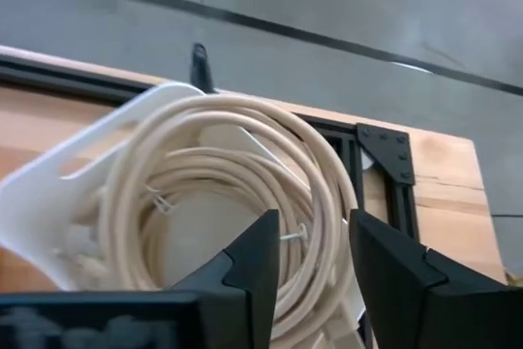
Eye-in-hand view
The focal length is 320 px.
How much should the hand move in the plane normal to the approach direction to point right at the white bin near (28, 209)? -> left 158 mm and down 24 mm
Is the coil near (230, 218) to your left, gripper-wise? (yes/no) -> yes
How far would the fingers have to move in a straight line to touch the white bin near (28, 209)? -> 170 mm
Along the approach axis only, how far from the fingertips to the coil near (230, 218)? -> 81 mm
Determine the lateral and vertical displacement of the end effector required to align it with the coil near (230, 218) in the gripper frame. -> left 50 mm and down 40 mm
